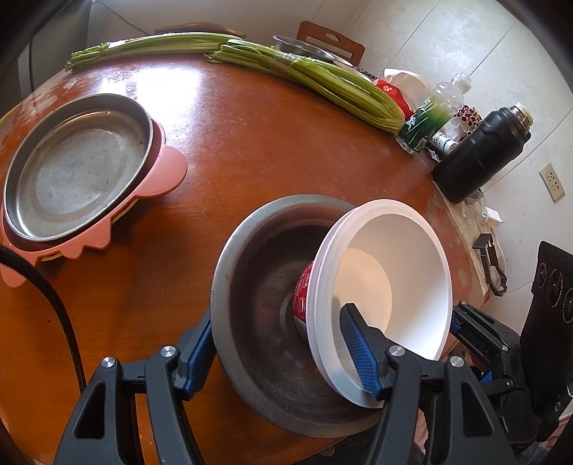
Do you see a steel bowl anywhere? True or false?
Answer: true
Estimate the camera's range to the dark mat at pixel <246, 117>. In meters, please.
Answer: not visible
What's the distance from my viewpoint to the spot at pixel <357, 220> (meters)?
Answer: 0.095
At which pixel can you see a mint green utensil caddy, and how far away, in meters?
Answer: mint green utensil caddy not visible
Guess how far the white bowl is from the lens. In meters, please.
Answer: 0.122
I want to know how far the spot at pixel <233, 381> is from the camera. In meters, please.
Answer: 0.077
